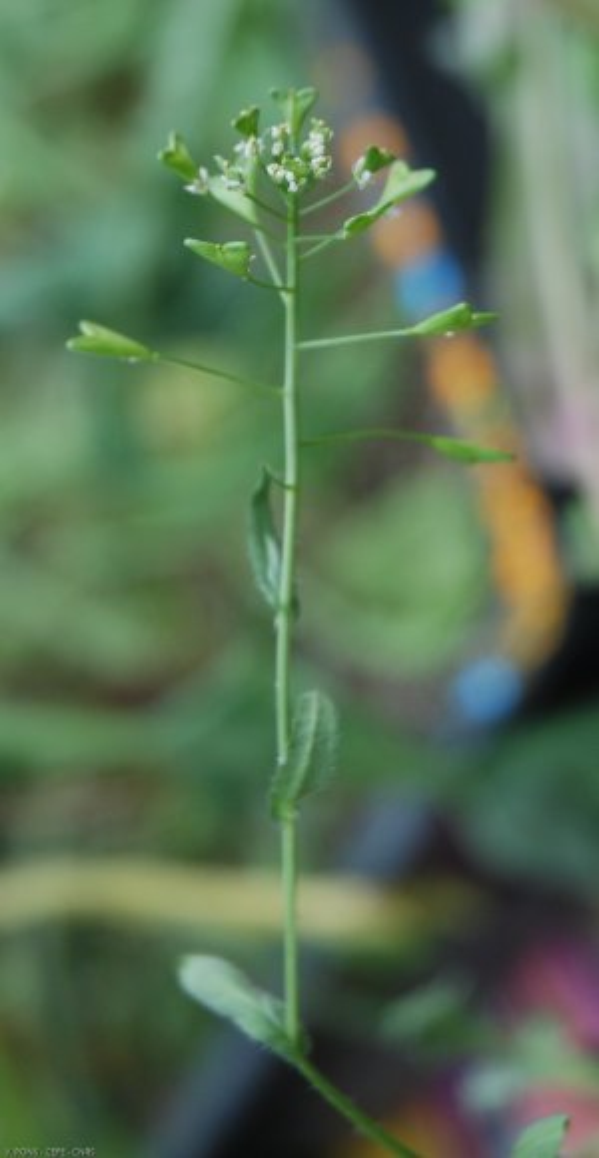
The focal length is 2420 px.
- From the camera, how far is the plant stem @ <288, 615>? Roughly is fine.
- ~9 in
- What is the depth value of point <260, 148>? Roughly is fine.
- ~8 in
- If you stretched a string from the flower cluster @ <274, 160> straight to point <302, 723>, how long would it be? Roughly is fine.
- ~2 in
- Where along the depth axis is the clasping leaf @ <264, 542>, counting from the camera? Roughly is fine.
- ~9 in
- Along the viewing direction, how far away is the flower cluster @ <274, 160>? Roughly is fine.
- ~8 in
